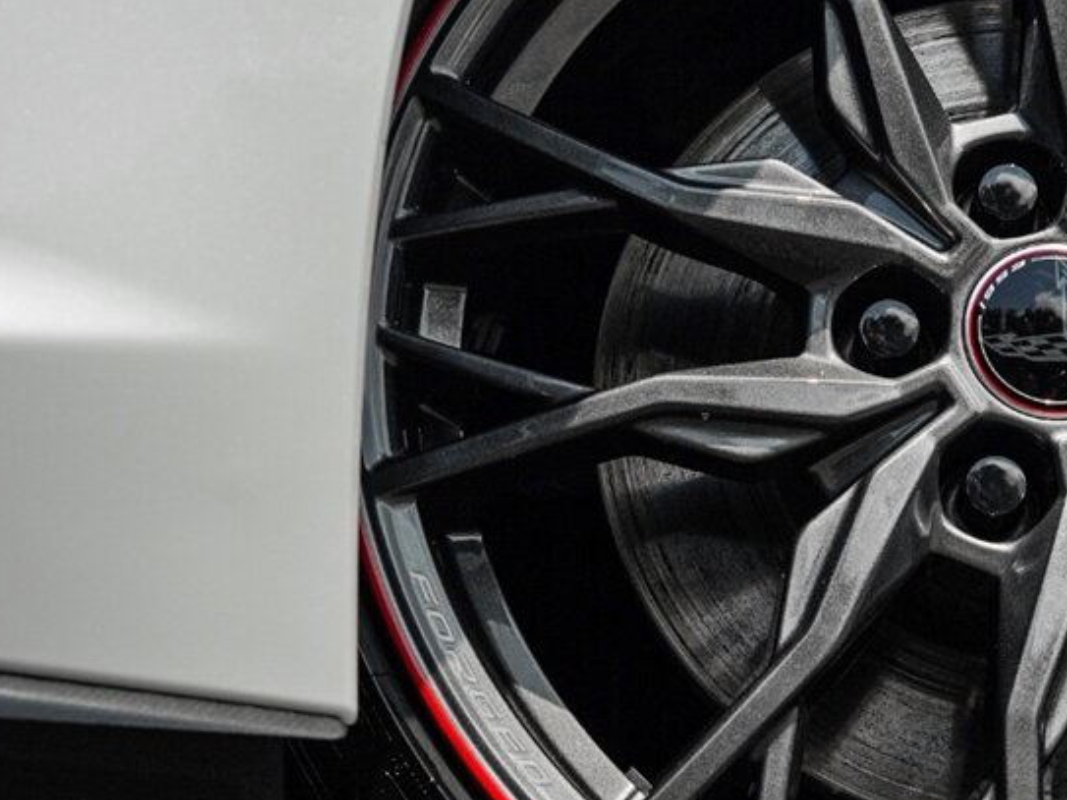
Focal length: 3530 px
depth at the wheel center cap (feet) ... 4.3
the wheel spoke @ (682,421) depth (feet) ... 4.3
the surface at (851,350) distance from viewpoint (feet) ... 4.3
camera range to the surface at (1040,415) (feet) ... 4.3
